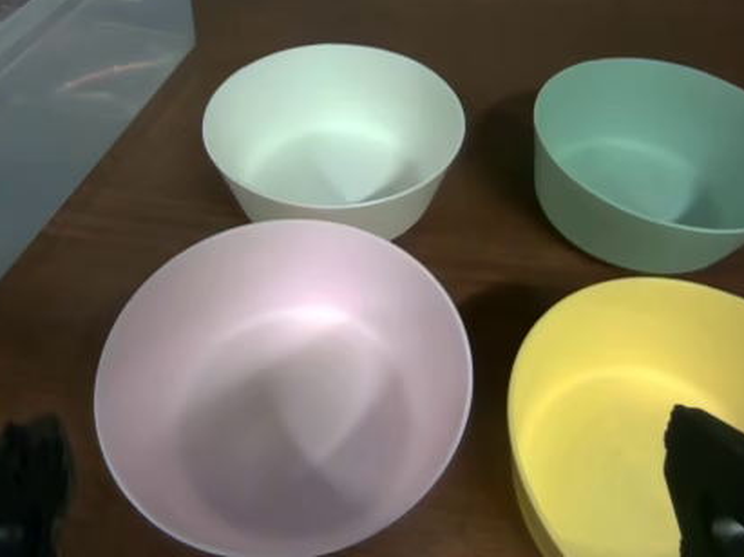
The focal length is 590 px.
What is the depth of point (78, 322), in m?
0.25
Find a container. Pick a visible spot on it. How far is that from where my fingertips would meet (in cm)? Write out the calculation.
Where the fingertips would meet: pixel (353, 444), depth ≈ 9.5 cm
Container: pixel (333, 122), depth ≈ 33.2 cm
Forward = object depth - fingertip depth = 33.2 - 9.5 = 23.7 cm
Right of the fingertips ≈ -1.2 cm
Down from the fingertips ≈ -9.5 cm
Distance = √(forward² + right² + down²) = √(23.7² + (-1.2)² + (-9.5)²) = 25.6 cm
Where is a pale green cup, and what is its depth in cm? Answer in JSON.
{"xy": [672, 169], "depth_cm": 31.9}
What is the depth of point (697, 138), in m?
0.31
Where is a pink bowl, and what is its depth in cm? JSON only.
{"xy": [285, 378], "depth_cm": 23.7}
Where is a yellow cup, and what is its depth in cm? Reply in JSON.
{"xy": [643, 346], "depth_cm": 23.0}
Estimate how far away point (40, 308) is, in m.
0.26
